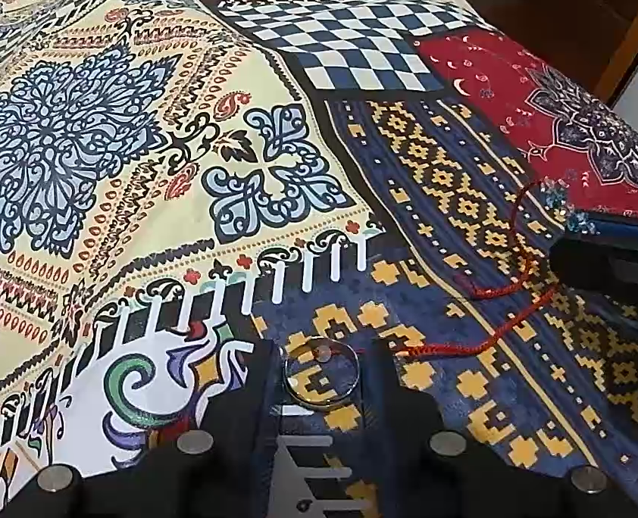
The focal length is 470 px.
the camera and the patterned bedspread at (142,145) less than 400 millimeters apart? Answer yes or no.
Yes
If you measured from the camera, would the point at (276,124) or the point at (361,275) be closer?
point at (361,275)
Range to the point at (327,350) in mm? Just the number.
131
